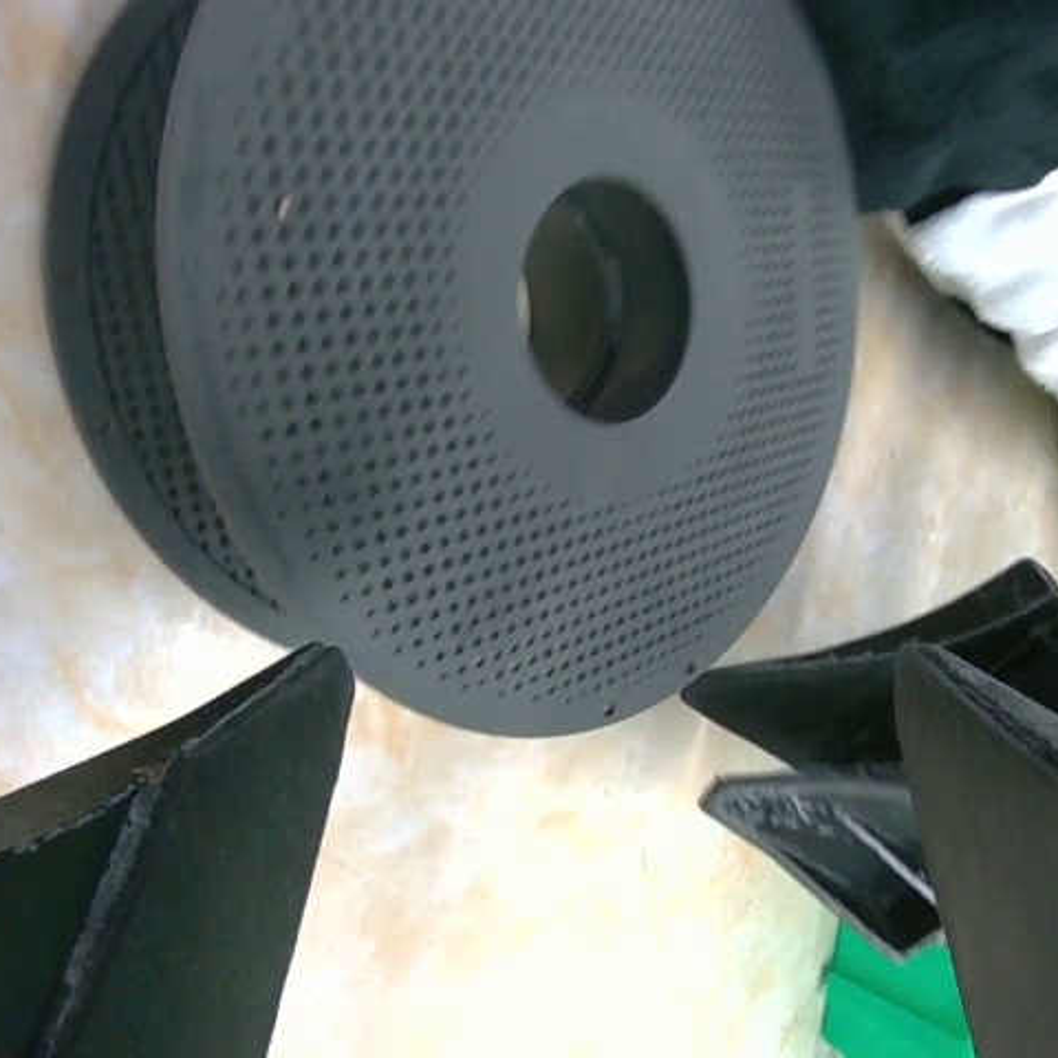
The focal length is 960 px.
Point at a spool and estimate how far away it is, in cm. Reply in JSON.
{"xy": [397, 400], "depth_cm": 17.9}
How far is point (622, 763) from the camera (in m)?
0.335
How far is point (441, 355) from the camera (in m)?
0.185
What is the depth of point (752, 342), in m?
0.250
